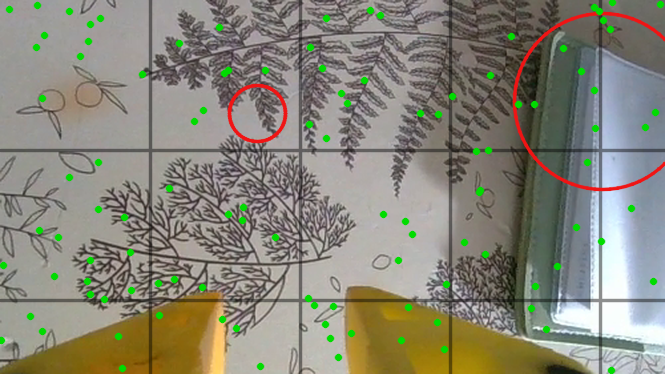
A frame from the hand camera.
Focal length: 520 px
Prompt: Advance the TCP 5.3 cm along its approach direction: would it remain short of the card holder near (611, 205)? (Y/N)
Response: Y

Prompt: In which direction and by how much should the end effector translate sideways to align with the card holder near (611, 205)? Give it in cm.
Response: right by 11.3 cm

